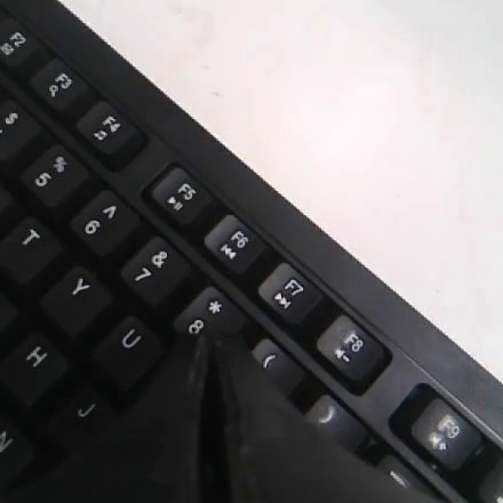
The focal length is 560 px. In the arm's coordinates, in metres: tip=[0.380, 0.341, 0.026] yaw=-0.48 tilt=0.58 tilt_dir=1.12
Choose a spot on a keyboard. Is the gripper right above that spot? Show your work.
Keyboard: at (42, 223)
Spot straight below the gripper: (206, 401)
Gap right in the image ≈ -0.045 m
Gap up in the image ≈ 0.044 m
Image right, in the arm's axes = (cos(yaw), sin(yaw)) = (cos(-0.48), sin(-0.48)) = (0.887, -0.462)
Image up, in the arm's axes = (-sin(yaw), cos(yaw)) = (0.462, 0.887)
Move = gap right × image right + gap up × image up = -0.045 × (0.887, -0.462) + 0.044 × (0.462, 0.887) = (-0.020, 0.060) m
Goal = tip + move = (0.380, 0.341) + (-0.020, 0.060) = (0.360, 0.401) m
Length of the move = √((-0.020)² + 0.060²) = 0.063 m
Lined up (within 0.02 m)? 0.063 ≥ 0.02, so no
